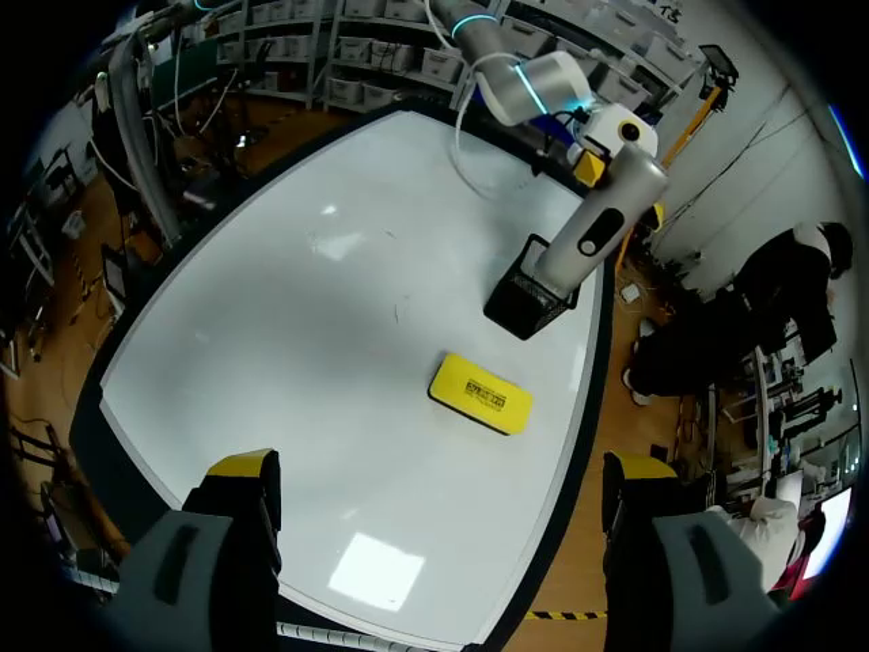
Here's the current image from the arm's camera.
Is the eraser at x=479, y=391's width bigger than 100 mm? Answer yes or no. No
